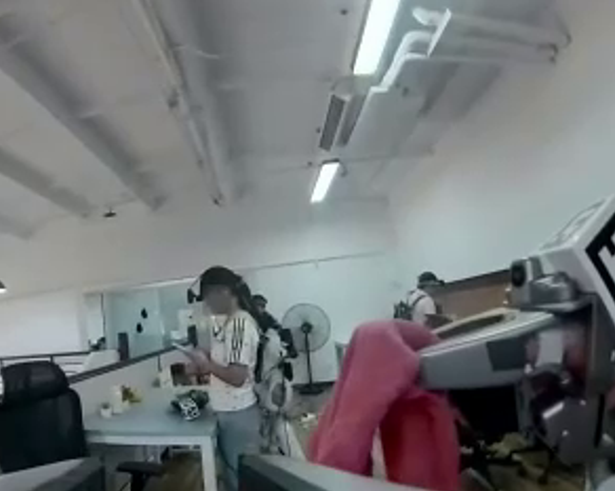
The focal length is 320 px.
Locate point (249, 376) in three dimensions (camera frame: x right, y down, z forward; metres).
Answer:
(-0.241, 0.602, 1.388)

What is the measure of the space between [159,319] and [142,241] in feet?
4.905

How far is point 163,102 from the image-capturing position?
122.00 inches

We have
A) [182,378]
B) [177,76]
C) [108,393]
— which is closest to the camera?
[108,393]

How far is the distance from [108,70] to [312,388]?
5.124m

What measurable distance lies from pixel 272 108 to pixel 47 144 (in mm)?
2806

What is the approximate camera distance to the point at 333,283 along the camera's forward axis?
226.90 inches

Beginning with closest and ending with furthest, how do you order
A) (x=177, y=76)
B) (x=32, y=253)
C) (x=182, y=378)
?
(x=177, y=76) < (x=182, y=378) < (x=32, y=253)

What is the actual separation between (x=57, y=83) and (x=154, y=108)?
3.461 ft

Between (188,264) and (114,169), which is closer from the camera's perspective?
(114,169)

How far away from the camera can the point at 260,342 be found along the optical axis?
1.502 m

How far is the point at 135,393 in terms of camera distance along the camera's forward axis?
1743mm

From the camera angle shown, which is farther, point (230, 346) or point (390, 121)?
point (390, 121)

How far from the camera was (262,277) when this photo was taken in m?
5.568

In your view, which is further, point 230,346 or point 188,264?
point 188,264

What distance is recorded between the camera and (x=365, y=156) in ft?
15.536

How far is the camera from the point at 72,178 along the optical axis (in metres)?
3.996

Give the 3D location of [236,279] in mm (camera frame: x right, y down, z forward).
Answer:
(-353, 168, 1613)

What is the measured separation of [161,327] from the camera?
512.4 cm

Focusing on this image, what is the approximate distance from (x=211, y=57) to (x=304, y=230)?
3.712 metres

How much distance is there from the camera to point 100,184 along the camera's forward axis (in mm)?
4415

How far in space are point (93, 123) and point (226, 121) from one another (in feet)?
5.072

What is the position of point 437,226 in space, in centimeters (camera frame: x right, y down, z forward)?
(179.2, -28.6, 470.1)
